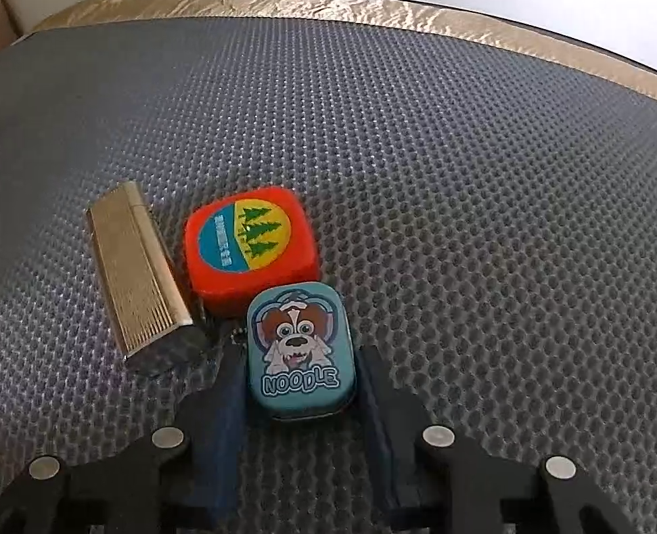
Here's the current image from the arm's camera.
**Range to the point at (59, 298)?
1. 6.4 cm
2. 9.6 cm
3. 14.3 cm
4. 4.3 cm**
3

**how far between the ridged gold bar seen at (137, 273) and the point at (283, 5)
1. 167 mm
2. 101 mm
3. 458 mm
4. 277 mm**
4

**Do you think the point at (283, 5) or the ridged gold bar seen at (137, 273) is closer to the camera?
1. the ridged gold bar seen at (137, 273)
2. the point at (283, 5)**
1

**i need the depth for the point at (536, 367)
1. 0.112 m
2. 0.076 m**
1

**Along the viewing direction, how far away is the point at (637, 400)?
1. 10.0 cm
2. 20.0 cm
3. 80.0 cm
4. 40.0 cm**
1

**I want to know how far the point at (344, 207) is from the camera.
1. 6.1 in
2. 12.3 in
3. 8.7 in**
1

